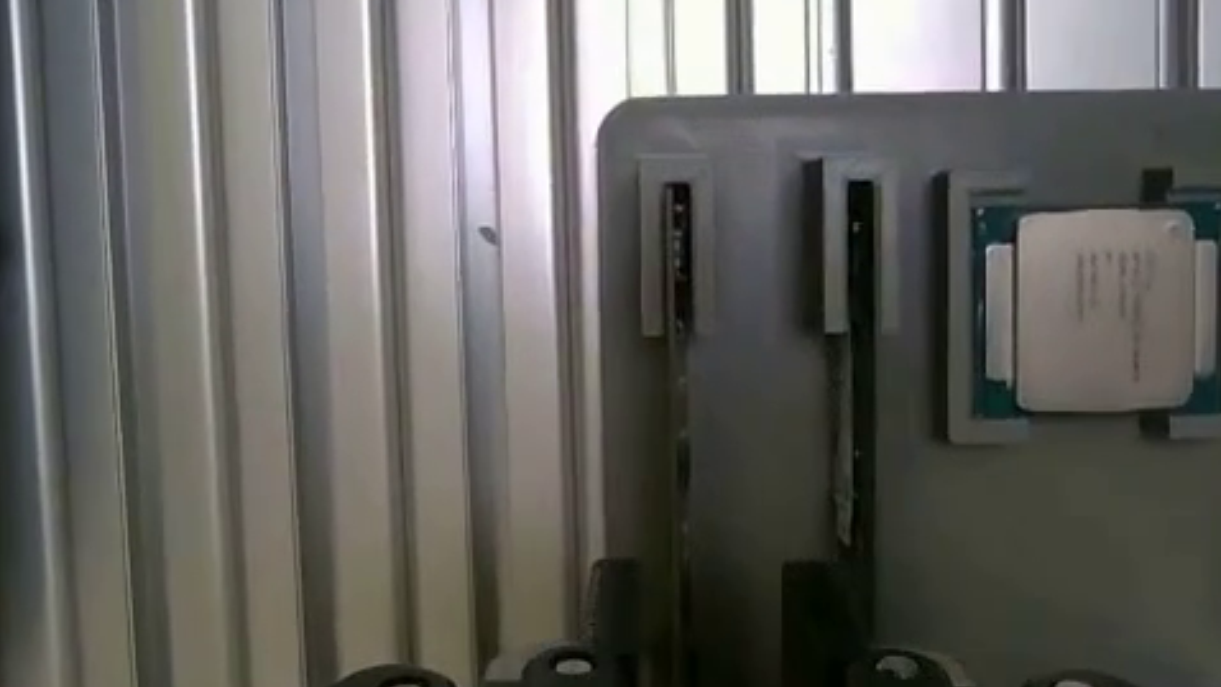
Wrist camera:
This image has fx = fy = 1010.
Sweeping your eyes across from the right edge, would the square silver processor chip at pixel (1102, 277) be seen after or before the midpoint?
1) before 2) after
-> 1)
Suppose the grey parts holder at pixel (1107, 545) and a cup placed at the exact middle of the image trade positions. Which way does the cup travel, left or right?
1) right 2) left
-> 1)
